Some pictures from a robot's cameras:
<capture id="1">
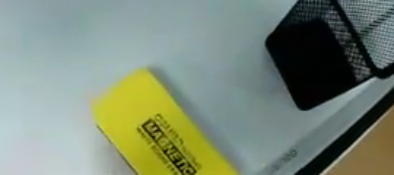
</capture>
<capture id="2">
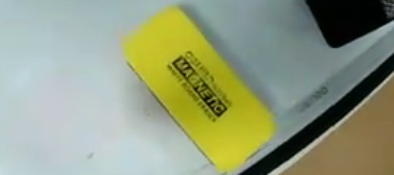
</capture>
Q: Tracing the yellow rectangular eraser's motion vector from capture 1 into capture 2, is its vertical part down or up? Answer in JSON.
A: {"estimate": "up"}
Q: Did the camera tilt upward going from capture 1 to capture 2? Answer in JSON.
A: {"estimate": "no"}
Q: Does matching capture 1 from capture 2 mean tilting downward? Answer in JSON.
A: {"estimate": "no"}
